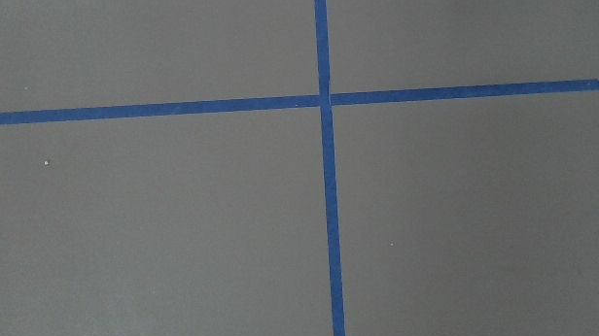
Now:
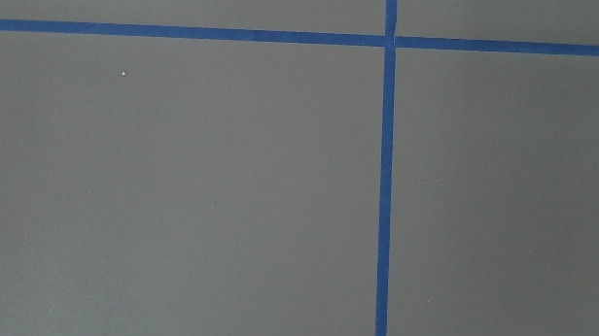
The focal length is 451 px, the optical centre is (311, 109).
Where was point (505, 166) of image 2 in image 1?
[455, 217]
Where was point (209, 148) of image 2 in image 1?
[146, 230]
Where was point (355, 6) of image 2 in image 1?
[285, 67]
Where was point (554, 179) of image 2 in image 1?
[506, 224]
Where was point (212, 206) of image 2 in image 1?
[156, 290]
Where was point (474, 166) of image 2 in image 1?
[423, 220]
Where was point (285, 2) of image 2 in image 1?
[211, 70]
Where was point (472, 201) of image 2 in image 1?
[424, 256]
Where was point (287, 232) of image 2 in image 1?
[237, 309]
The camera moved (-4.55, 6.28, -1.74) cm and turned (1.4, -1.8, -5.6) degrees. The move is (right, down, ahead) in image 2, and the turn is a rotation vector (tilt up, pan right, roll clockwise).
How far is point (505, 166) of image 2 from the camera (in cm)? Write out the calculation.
Same point in image 1: (455, 217)
Lens distortion: small
With the camera's turn undone = (455, 217) rotated by (-1.4, 1.8, 5.6) degrees = (460, 244)
Disparity in y = 244 − 166 = 78 px
Pixels from centre = 244 − 109 = 135 px
Depth = (focal length × move down − pixels from centre × move ahead) ÷ disparity = (451 × 6.28 − 135 × (-1.74)) ÷ 78 = (2832.28 − (-234.9)) ÷ 78 = 3067.18 ÷ 78 = 39.3 cm
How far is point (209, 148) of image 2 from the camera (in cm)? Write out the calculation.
Same point in image 1: (146, 230)
Lens distortion: small
With the camera's turn undone = (146, 230) rotated by (-1.4, 1.8, 5.6) degrees = (149, 224)
Disparity in y = 224 − 148 = 76 px
Pixels from centre = 224 − 109 = 115 px
Depth = (focal length × move down − pixels from centre × move ahead) ÷ disparity = (451 × 6.28 − 115 × (-1.74)) ÷ 76 = (2832.28 − (-200.1)) ÷ 76 = 3032.38 ÷ 76 = 39.9 cm
